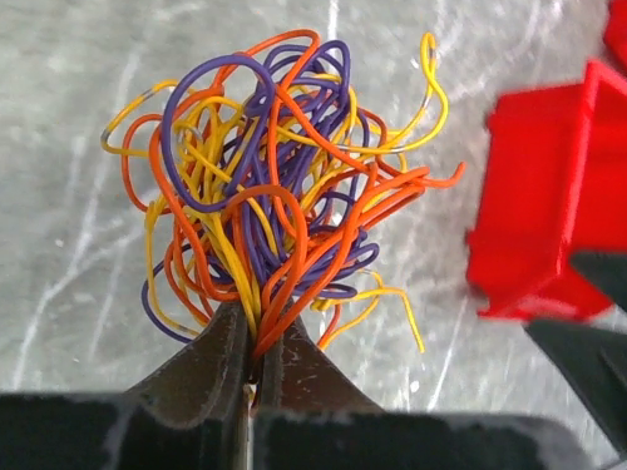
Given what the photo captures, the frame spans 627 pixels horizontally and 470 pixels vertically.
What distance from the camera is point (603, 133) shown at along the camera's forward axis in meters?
0.44

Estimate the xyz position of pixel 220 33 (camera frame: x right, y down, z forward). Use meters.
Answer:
(-0.050, -0.108, 0.287)

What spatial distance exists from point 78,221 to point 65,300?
3.8cm

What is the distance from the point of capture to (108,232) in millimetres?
262

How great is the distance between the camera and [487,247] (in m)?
0.40

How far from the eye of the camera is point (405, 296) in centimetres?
38.0

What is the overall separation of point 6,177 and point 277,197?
0.16 meters

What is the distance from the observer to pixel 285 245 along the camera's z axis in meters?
0.14

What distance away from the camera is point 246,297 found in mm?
124

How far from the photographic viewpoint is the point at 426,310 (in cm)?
39.7

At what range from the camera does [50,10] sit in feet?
0.78

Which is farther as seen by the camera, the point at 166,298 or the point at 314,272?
the point at 166,298

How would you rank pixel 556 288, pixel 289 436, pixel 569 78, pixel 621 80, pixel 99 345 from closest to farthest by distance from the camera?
pixel 289 436, pixel 99 345, pixel 621 80, pixel 556 288, pixel 569 78

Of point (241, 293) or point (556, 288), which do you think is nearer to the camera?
point (241, 293)

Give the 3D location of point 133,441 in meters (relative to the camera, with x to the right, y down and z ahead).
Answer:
(-0.013, 0.014, 0.037)

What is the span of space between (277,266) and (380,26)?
0.876ft

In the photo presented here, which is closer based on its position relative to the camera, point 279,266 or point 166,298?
point 279,266

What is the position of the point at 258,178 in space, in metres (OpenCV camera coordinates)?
(-0.014, -0.014, 0.138)

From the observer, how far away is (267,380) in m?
0.09

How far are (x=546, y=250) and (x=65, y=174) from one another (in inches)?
11.59

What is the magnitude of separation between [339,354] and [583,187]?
25.5 cm

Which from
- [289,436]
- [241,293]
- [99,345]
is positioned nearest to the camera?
[289,436]

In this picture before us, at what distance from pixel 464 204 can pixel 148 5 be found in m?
0.26
